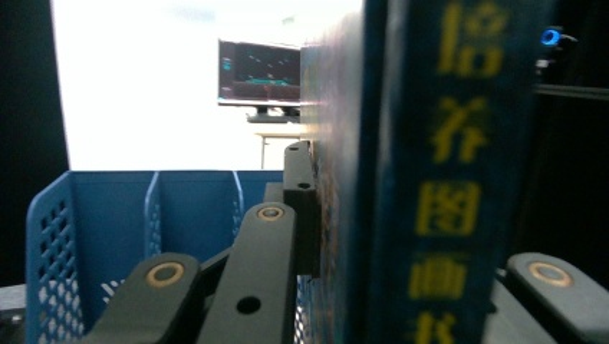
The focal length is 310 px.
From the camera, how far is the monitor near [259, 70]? 1.75 meters
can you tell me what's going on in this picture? a robot gripper is around a dark blue book with yellow chinese characters on its spine, with a blue plastic basket and a screen behind it.
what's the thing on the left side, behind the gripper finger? it's a blue plastic basket with holes in its sides.
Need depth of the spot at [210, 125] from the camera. 1.67 meters
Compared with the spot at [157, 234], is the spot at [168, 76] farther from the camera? Yes
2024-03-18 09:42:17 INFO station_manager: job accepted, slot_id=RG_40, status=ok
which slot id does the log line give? RG_40
